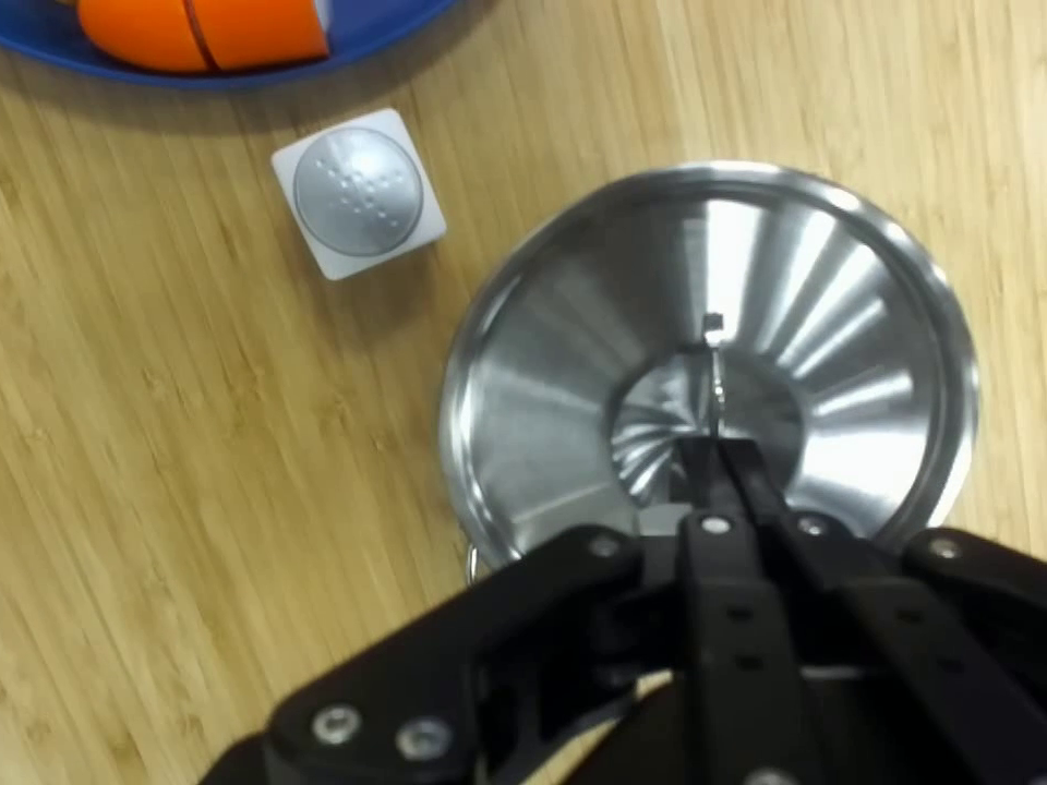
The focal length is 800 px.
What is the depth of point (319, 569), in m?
0.285
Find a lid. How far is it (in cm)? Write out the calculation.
Position in the image: (557, 371)
Edges: (444, 376), (971, 340)
Span in the image = √((971 - 444)² + (376 - 340)²) = 528 px
True span ≈ 11.5 cm
Distance = focal length · true span / span in the image = 800 · 11.5 / 528 = 17.4 cm
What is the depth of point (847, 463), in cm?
18.1
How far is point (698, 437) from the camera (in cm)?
16.6
